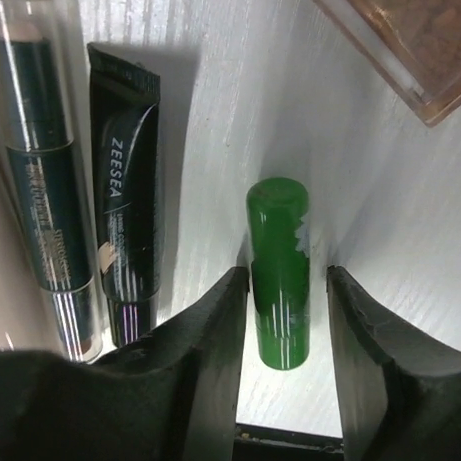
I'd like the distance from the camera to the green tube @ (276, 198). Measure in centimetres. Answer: Approximately 12.3 cm.
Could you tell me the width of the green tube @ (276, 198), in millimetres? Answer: Approximately 18 mm.
